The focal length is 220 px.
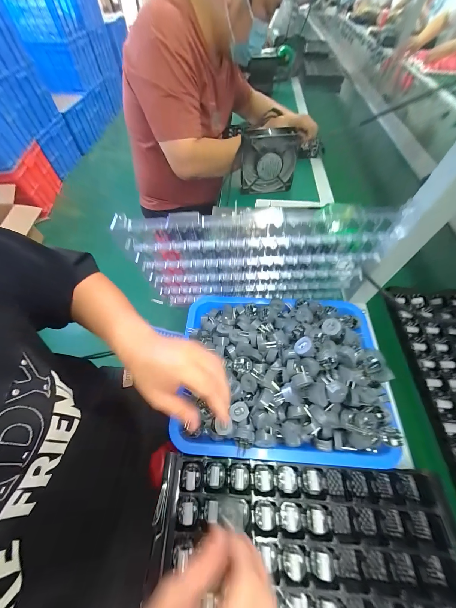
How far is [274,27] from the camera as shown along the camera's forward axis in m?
1.376

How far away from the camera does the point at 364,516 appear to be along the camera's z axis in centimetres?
29.1

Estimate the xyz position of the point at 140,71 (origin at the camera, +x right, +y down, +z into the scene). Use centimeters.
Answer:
(-20.5, -54.7, 51.8)

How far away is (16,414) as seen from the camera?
193mm

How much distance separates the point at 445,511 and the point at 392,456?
69 millimetres

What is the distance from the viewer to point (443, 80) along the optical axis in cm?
123.9

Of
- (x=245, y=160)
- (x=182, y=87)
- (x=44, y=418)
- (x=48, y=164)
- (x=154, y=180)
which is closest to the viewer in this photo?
(x=44, y=418)

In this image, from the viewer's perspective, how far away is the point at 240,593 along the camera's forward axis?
0.500 feet

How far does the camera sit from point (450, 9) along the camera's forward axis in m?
1.391

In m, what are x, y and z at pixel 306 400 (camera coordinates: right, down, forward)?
(0.111, 0.136, 0.309)

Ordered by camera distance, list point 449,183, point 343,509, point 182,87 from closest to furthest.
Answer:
point 449,183 < point 343,509 < point 182,87

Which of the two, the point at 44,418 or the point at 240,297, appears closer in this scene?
the point at 44,418

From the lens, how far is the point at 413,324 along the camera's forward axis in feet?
1.382

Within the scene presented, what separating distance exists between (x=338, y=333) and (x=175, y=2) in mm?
769

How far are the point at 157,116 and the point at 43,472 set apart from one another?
0.729m

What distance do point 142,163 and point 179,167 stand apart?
172 millimetres

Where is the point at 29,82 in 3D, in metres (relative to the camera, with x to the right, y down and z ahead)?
(-1.454, -1.624, 1.608)

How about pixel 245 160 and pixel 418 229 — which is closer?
pixel 418 229

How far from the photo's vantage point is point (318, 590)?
9.55 inches

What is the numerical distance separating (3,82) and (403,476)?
8.996 feet

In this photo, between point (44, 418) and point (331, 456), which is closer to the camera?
point (44, 418)

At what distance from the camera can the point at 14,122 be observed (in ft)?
5.232

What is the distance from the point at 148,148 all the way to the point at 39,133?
1926mm
